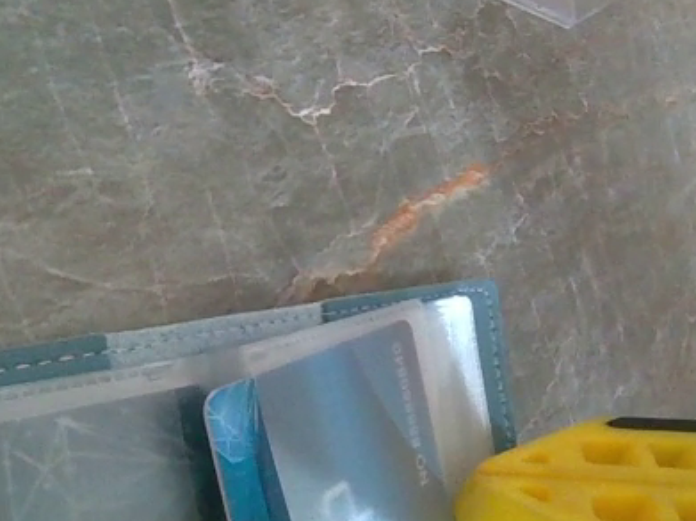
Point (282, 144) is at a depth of one hundred thirty-one millimetres.
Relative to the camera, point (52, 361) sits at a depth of ninety-two millimetres.
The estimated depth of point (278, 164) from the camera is one hundred thirty millimetres.
